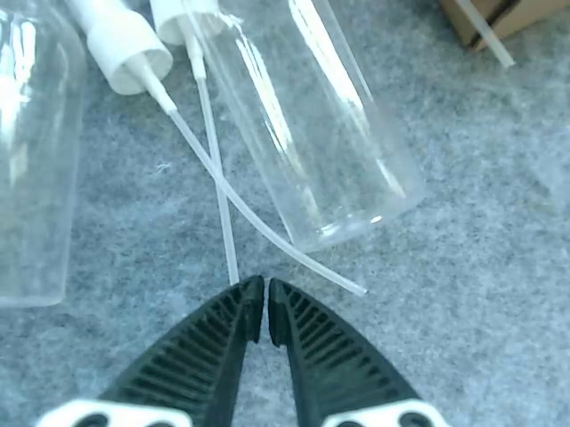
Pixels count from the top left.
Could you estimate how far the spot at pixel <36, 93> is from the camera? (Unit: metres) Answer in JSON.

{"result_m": 0.144}

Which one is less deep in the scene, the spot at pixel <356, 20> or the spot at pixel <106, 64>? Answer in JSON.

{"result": "spot at pixel <106, 64>"}

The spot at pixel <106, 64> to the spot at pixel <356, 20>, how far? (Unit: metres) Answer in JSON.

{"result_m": 0.090}

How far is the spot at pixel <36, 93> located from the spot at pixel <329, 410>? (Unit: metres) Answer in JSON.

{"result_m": 0.144}

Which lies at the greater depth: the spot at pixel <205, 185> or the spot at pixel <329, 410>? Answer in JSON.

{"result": "spot at pixel <205, 185>"}

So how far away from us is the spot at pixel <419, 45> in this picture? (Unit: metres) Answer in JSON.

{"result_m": 0.149}

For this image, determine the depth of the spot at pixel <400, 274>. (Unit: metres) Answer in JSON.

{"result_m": 0.137}

